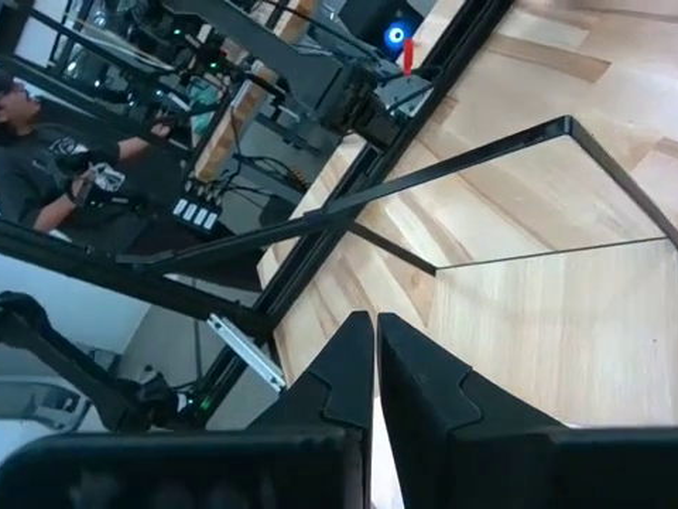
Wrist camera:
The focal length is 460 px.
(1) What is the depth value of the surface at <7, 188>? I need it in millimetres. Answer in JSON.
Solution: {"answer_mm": 1642}
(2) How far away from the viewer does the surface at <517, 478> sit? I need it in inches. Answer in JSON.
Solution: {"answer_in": 1.6}
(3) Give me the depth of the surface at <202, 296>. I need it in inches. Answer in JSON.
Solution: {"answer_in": 26.8}
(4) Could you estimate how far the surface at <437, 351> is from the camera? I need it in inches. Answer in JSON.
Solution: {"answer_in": 3.3}
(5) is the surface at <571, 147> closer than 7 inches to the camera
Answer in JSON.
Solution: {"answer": false}
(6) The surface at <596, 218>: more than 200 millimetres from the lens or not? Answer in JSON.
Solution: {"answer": true}
